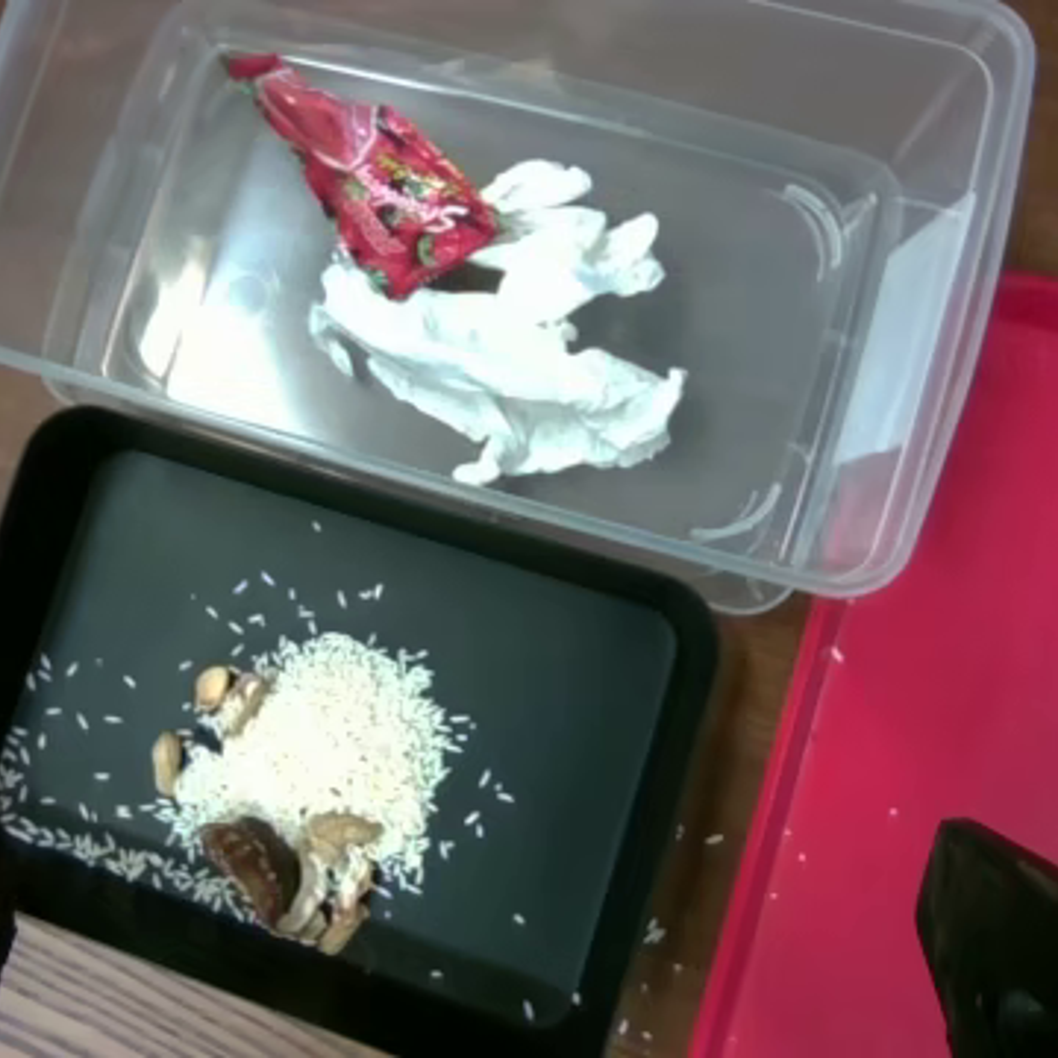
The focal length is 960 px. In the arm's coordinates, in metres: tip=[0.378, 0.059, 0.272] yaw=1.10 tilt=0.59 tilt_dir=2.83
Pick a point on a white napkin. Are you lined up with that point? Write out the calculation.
White napkin: at (565, 409)
Spot straight below the gripper: (540, 711)
Error right in the image ≈ 0.010 m
Error up in the image ≈ 0.111 m
Image right, in the arm's axes = (cos(yaw), sin(yaw)) = (cos(1.10), sin(1.10)) = (0.454, 0.891)
Image up, in the arm's axes = (-sin(yaw), cos(yaw)) = (-0.891, 0.454)
Move = error right * image right + error up * image up = 0.010 * (0.454, 0.891) + 0.111 * (-0.891, 0.454) = (-0.094, 0.059) m
New position = tip + move = (0.378, 0.059) + (-0.094, 0.059) = (0.284, 0.118) m
Length of the move = sqrt((-0.094)^2 + 0.059^2) = 0.111 m
Lined up (within 0.02 m)? 0.111 >= 0.02, so no
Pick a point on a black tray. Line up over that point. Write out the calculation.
Black tray: at (154, 518)
Spot straight below the gripper: (540, 711)
Error right in the image ≈ -0.158 m
Error up in the image ≈ 0.075 m
Image right, in the arm's axes = (cos(yaw), sin(yaw)) = (cos(1.10), sin(1.10)) = (0.454, 0.891)
Image up, in the arm's axes = (-sin(yaw), cos(yaw)) = (-0.891, 0.454)
Move = error right * image right + error up * image up = -0.158 * (0.454, 0.891) + 0.075 * (-0.891, 0.454) = (-0.139, -0.107) m
New position = tip + move = (0.378, 0.059) + (-0.139, -0.107) = (0.239, -0.048) m
Length of the move = sqrt((-0.139)^2 + (-0.107)^2) = 0.175 m
Lined up before moving (within 0.02 m)? 0.175 >= 0.02, so no
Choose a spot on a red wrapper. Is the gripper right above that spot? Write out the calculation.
Red wrapper: at (415, 221)
Spot straight below the gripper: (540, 711)
Error right in the image ≈ -0.046 m
Error up in the image ≈ 0.184 m
Image right, in the arm's axes = (cos(yaw), sin(yaw)) = (cos(1.10), sin(1.10)) = (0.454, 0.891)
Image up, in the arm's axes = (-sin(yaw), cos(yaw)) = (-0.891, 0.454)
Move = error right * image right + error up * image up = -0.046 * (0.454, 0.891) + 0.184 * (-0.891, 0.454) = (-0.185, 0.043) m
New position = tip + move = (0.378, 0.059) + (-0.185, 0.043) = (0.193, 0.102) m
Length of the move = sqrt((-0.185)^2 + 0.043^2) = 0.190 m
Lined up (within 0.02 m)? 0.190 >= 0.02, so no
